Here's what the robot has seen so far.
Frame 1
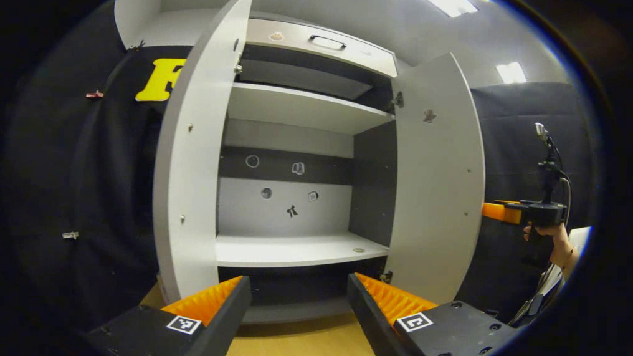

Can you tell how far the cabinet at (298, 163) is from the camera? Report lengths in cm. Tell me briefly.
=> Around 73.1 cm.
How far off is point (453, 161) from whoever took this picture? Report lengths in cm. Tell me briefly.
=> 36.3 cm or so.
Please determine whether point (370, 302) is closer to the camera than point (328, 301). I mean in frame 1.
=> yes
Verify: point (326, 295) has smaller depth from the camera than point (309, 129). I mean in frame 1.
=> yes
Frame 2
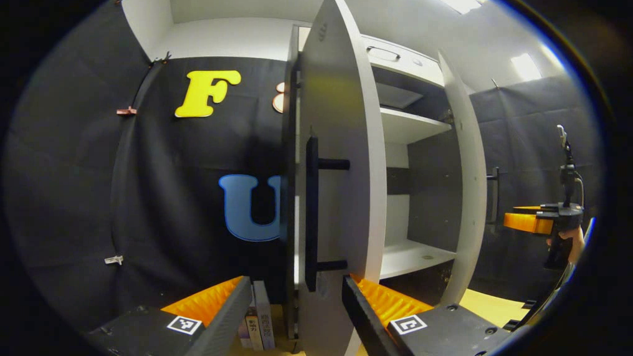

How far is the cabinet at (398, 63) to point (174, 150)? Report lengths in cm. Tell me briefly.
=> ~88.8 cm
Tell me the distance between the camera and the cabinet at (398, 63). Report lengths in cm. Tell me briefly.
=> The depth is 47.9 cm.
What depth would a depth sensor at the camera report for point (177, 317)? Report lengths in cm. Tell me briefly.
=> 5.7 cm.
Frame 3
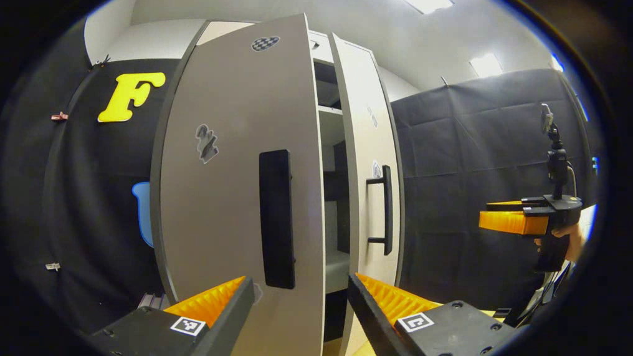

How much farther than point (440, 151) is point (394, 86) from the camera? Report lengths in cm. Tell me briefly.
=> 54.7 cm farther.
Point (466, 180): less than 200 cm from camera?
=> yes
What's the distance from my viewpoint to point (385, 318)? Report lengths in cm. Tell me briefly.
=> The camera is 7.1 cm from point (385, 318).
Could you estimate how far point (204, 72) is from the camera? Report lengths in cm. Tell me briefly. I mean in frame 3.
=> 26.1 cm.
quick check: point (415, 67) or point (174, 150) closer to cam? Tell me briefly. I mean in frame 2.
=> Should be point (415, 67).
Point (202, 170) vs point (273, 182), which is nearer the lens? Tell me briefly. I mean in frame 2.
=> Point (202, 170), by the look of it.
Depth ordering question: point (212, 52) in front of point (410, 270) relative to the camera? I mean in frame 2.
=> no
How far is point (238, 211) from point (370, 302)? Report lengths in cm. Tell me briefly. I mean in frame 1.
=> Approximately 63.3 cm.
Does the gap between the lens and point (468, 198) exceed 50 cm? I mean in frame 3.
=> yes
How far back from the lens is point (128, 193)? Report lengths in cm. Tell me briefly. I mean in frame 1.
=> 55.7 cm from the camera.
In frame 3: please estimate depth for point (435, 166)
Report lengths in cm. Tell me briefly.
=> I'd estimate 98.0 cm.
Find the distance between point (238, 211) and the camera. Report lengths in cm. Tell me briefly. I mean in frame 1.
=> Roughly 64.8 cm.
